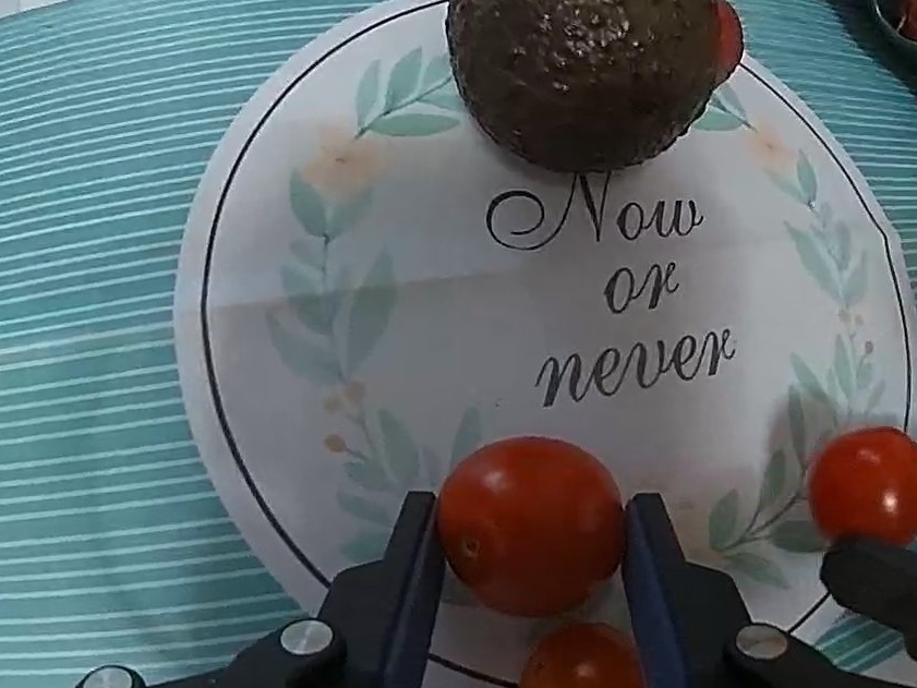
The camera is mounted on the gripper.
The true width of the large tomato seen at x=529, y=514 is 1.2 in.
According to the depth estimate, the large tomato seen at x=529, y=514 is 4.1 in from the camera.
